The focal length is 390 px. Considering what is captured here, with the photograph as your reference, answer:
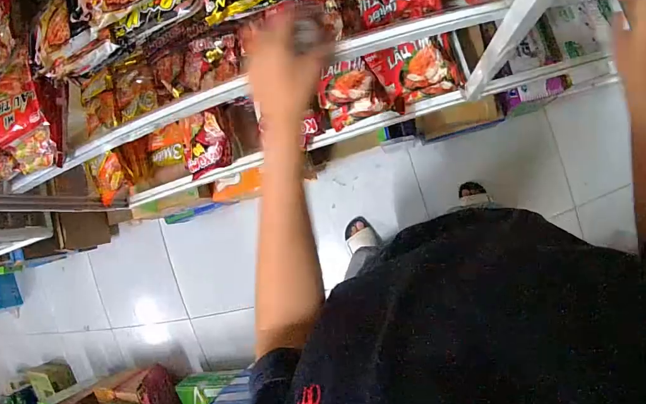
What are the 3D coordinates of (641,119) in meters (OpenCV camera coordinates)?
(0.330, -0.078, 0.300)

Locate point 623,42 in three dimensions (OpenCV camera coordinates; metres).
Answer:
(0.310, -0.163, 0.291)

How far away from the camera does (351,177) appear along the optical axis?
4.100 feet

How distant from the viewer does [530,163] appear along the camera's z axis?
1.177 metres

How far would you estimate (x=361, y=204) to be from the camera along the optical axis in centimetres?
125.0

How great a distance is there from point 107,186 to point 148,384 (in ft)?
2.598

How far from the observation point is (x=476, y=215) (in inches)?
14.91

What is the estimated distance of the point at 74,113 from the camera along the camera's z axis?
0.851 metres

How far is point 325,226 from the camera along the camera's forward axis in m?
1.297

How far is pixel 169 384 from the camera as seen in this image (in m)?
1.274

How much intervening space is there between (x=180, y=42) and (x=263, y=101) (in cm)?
46.8

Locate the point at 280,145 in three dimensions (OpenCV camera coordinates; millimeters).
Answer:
(-42, -53, 372)

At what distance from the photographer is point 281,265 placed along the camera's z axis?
36.9 centimetres

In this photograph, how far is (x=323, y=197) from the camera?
1.259m

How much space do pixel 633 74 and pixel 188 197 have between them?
3.182 ft

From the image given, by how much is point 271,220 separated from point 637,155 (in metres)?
0.389

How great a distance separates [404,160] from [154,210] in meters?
0.762
